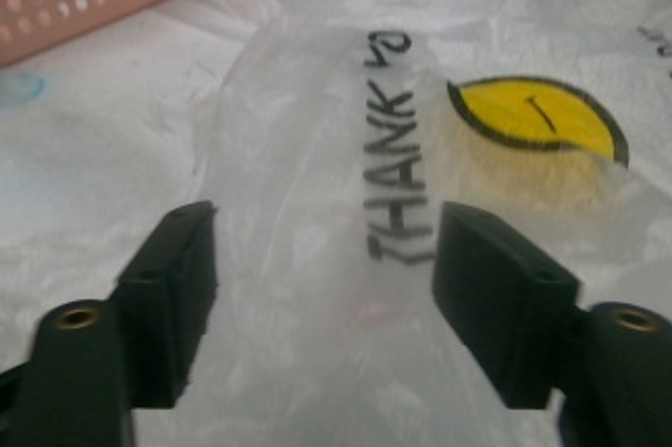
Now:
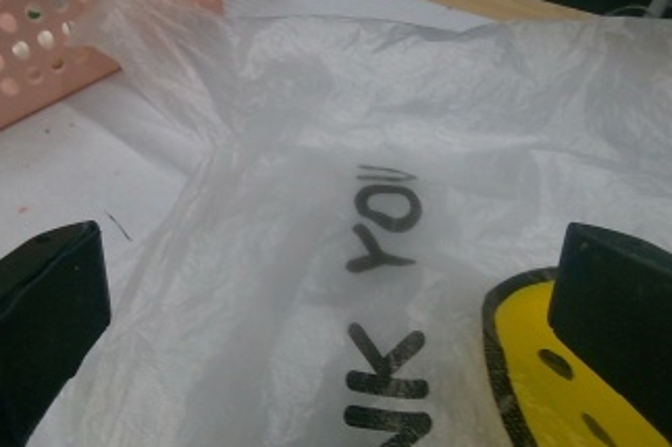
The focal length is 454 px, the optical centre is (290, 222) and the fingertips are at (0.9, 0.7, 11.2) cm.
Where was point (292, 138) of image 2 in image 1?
[321, 21]
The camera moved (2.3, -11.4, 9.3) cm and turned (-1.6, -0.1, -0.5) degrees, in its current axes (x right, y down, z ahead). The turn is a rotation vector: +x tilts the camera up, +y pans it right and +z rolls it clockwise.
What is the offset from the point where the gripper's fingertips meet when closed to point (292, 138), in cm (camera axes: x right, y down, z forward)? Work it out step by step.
Same point in image 1: (321, 21)
Lens distortion: small
Corrected for the turn = (321, 21) rotated by (1.6, 0.1, 0.5) degrees = (324, 6)
Parallax in y = 6 - 138 = -132 px
Pixels from centre = 6 - 222 = -216 px
Depth = (focal length * move down - pixels from centre * move ahead) / parallax = (454 * (-11.4) - (-216) * 9.3) / (-132) = (-5175.6 - (-2008.8)) / (-132) = -3166.8 / (-132) = 24.0 cm
Right of the camera = (x - centre x) * depth / focal length = (292 - 290) * 24.0 / 454 = 0.1 cm
Down from the camera = (y - centre y) * depth / focal length = (138 - 222) * 24.0 / 454 = -4.4 cm
Offset = (right, down, depth) - fingertips = (0.1, -4.4, 24.0) - (0.9, 0.7, 11.2) = (-0.8, -5.1, 12.8) cm
If I closed now, would that point be between the fingertips? no
